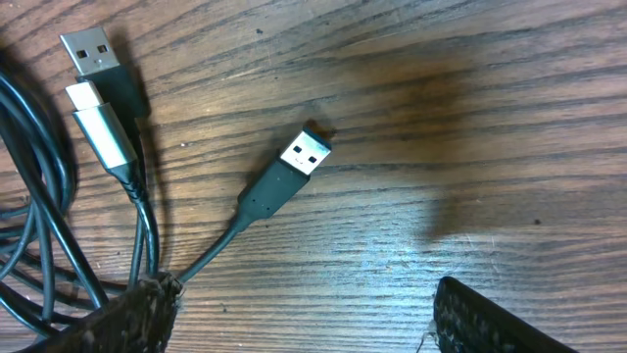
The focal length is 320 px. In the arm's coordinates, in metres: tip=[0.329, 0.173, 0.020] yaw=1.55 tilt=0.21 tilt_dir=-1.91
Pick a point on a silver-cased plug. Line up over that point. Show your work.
Silver-cased plug: pixel (98, 124)
Where the gripper would land: (325, 242)
Gap right in the image ≈ -0.075 m
Gap up in the image ≈ 0.045 m
Image right, in the arm's axes = (cos(yaw), sin(yaw)) = (cos(1.55), sin(1.55)) = (0.021, 1.000)
Image up, in the arm's axes = (-sin(yaw), cos(yaw)) = (-1.000, 0.021)
Move = gap right * image right + gap up * image up = -0.075 * (0.021, 1.000) + 0.045 * (-1.000, 0.021) = (-0.047, -0.074) m
Goal = tip + move = (0.329, 0.173) + (-0.047, -0.074) = (0.282, 0.099) m
Distance to move = sqrt((-0.047)^2 + (-0.074)^2) = 0.088 m
Lined up before moving (within 0.02 m)? 0.088 >= 0.02, so no
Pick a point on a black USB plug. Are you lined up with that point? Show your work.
Black USB plug: pixel (305, 155)
Where the gripper would land: (325, 242)
Gap right in the image ≈ -0.006 m
Gap up in the image ≈ 0.036 m
Image right, in the arm's axes = (cos(yaw), sin(yaw)) = (cos(1.55), sin(1.55)) = (0.021, 1.000)
Image up, in the arm's axes = (-sin(yaw), cos(yaw)) = (-1.000, 0.021)
Move = gap right * image right + gap up * image up = -0.006 * (0.021, 1.000) + 0.036 * (-1.000, 0.021) = (-0.036, -0.005) m
Goal = tip + move = (0.329, 0.173) + (-0.036, -0.005) = (0.293, 0.168) m
Distance to move = sqrt((-0.036)^2 + (-0.005)^2) = 0.036 m
Lined up (within 0.02 m)? 0.036 >= 0.02, so no
